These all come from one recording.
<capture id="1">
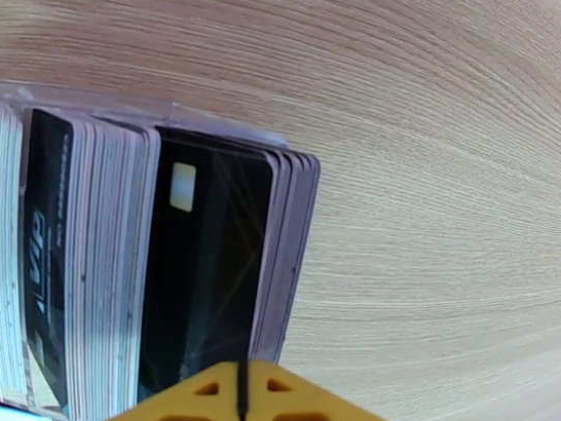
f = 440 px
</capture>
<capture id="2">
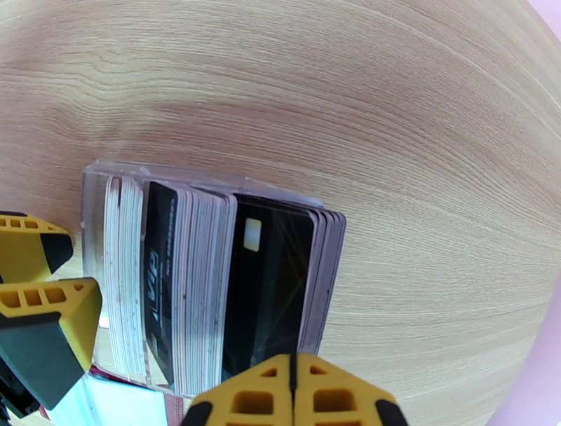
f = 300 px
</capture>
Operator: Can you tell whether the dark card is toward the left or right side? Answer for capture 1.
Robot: left
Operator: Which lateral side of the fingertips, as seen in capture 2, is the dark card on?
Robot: left
